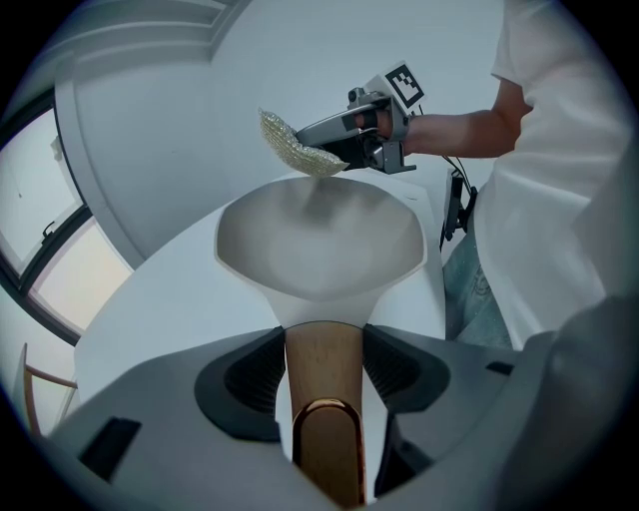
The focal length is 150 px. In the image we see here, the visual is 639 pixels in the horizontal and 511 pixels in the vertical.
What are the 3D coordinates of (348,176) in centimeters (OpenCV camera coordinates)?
(11.8, -34.9, 63.3)

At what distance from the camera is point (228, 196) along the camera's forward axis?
1255 millimetres

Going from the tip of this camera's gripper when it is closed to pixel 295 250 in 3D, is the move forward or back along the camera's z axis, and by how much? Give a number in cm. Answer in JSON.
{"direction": "forward", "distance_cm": 17.7}

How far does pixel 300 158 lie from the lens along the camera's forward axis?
0.544ft

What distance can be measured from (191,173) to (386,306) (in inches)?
57.08

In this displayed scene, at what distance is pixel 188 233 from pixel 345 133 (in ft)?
1.546

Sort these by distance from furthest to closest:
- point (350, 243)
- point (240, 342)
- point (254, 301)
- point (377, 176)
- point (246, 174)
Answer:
1. point (246, 174)
2. point (377, 176)
3. point (350, 243)
4. point (254, 301)
5. point (240, 342)

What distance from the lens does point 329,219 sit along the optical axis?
1.122 ft

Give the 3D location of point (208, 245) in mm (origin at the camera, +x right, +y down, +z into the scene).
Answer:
(-280, -20, 316)

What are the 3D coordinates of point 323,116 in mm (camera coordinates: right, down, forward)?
(6, -732, 639)

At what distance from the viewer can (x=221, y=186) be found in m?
1.144

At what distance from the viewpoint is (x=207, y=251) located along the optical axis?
302 millimetres

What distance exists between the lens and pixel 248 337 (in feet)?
0.226

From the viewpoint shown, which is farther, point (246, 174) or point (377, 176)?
point (246, 174)

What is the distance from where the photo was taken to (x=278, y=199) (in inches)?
12.70

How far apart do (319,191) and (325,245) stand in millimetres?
152

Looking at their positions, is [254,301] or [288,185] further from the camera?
[288,185]

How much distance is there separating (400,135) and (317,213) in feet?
0.762

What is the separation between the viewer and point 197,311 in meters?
0.205

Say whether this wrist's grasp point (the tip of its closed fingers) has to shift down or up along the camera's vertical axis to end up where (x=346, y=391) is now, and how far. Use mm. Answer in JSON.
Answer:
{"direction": "down", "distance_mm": 25}

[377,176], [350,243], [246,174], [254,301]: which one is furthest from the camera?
[246,174]

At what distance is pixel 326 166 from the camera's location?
17.5cm

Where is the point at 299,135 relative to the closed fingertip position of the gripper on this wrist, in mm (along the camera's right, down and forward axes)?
(-36, -193, 41)

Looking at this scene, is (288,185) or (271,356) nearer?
(271,356)

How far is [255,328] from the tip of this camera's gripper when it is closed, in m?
0.148

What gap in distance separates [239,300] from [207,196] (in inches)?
51.80
